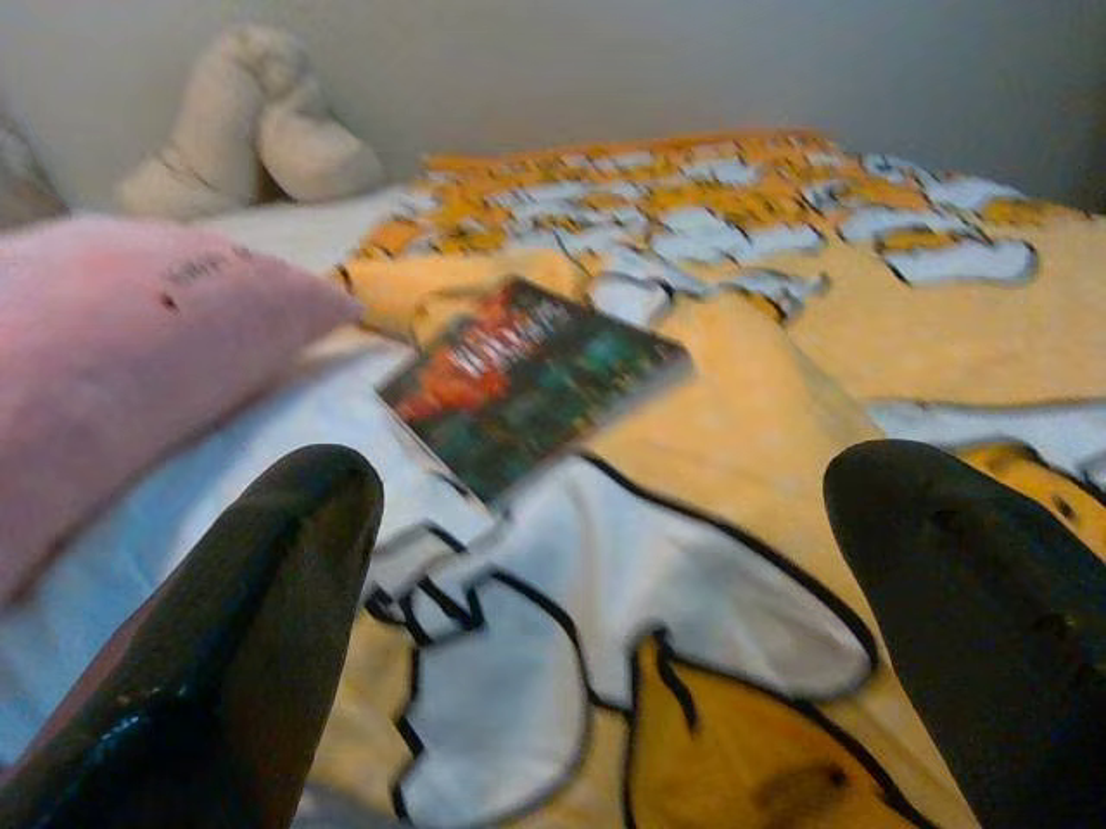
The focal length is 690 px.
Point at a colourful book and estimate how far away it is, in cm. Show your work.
Pixel: (527, 372)
Endpoints: (427, 447), (607, 317)
Span in the image = sqrt((607 - 427)^2 + (447 - 317)^2) = 222 px
True span ≈ 14.2 cm
Distance from the camera = focal length * true span / span in the image = 690 * 14.2 / 222 = 44.1 cm
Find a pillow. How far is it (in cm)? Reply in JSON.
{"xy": [144, 327], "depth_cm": 40.6}
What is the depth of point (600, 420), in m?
0.366
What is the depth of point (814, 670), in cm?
27.1
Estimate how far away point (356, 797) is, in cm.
30.4
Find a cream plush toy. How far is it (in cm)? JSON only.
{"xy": [254, 111], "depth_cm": 127.1}
